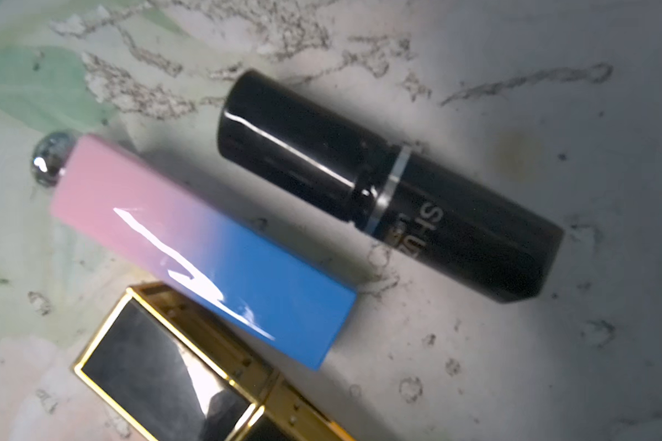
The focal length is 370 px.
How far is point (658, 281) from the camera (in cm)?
9.2
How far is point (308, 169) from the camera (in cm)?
8.1
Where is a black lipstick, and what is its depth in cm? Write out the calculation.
Position in the image: (414, 205)
Opposite edges: (224, 106), (546, 274)
Span in pixels = sqrt((546 - 224)^2 + (274 - 106)^2) = 363 px
True span: about 7.6 cm
Depth = focal length * true span / span in pixels = 370 * 7.6 / 363 = 7.7 cm
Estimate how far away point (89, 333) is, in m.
0.103
